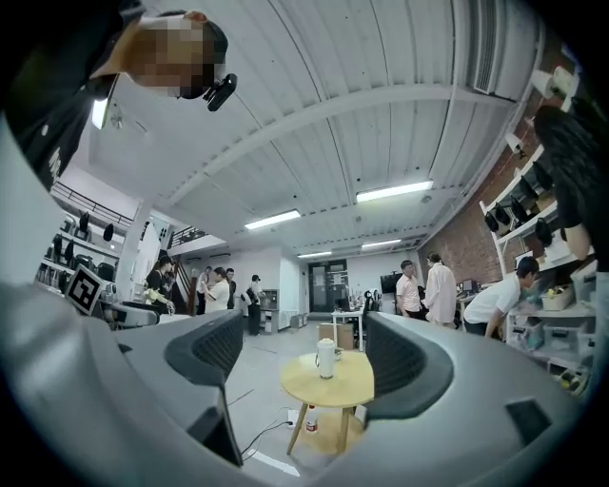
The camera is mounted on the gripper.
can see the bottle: True
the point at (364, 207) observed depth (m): 2.99
